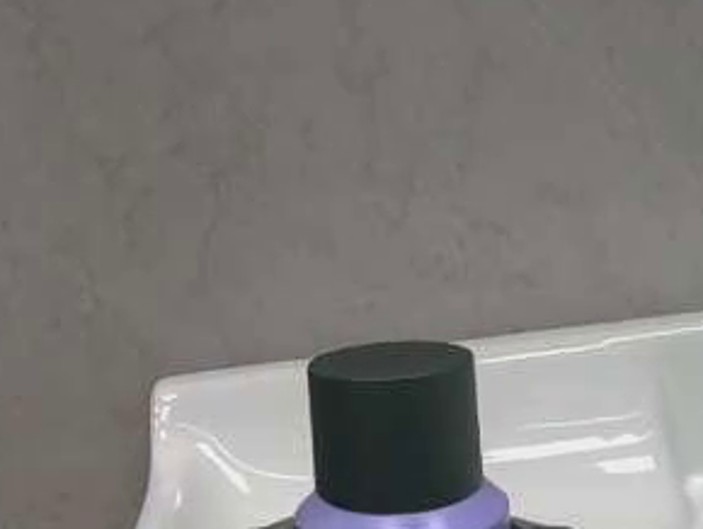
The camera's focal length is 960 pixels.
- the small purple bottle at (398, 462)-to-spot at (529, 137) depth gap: 233 mm
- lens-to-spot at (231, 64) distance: 399 mm
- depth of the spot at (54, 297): 406 mm
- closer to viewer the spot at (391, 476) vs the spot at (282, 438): The spot at (391, 476)
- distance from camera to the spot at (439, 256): 415 mm
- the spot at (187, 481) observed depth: 361 mm
